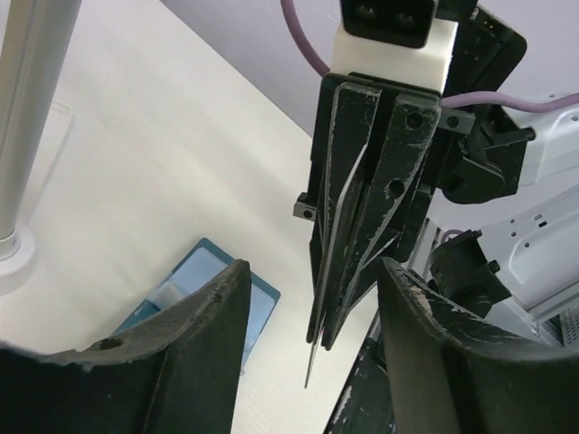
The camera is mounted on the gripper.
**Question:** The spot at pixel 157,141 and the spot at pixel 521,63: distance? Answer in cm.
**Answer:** 54.8 centimeters

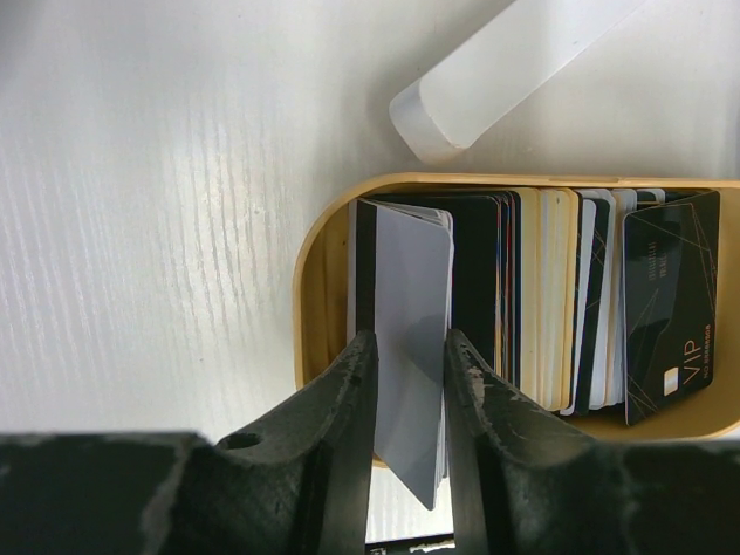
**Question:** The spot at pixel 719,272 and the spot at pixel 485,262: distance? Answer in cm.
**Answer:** 12.0 centimeters

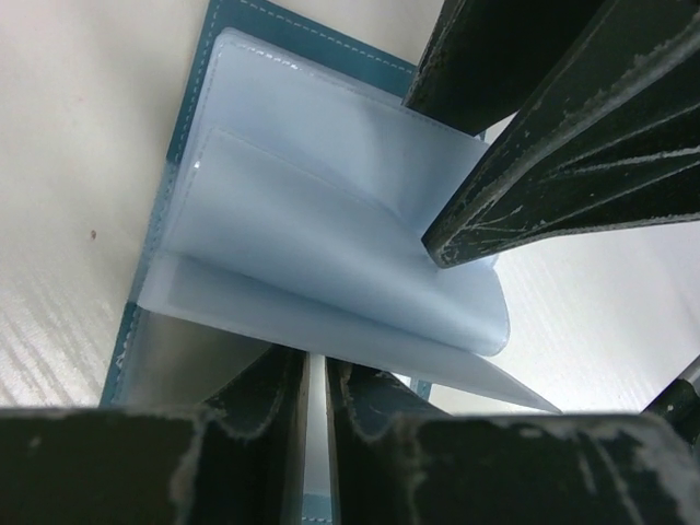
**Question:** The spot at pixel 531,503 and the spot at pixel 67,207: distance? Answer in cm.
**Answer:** 13.9 centimeters

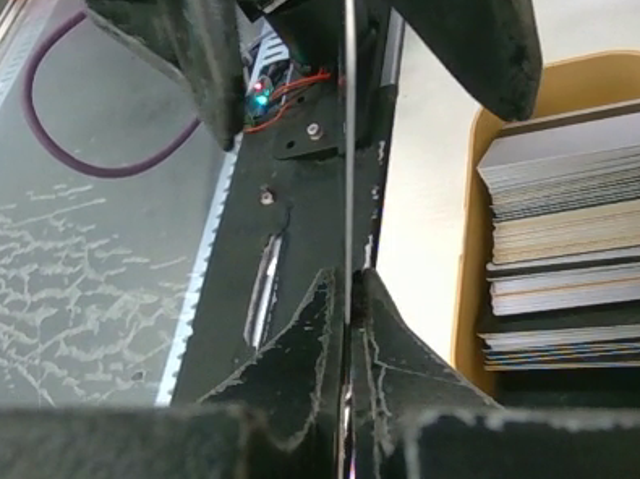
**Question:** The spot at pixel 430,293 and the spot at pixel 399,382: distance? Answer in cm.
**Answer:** 27.9 centimeters

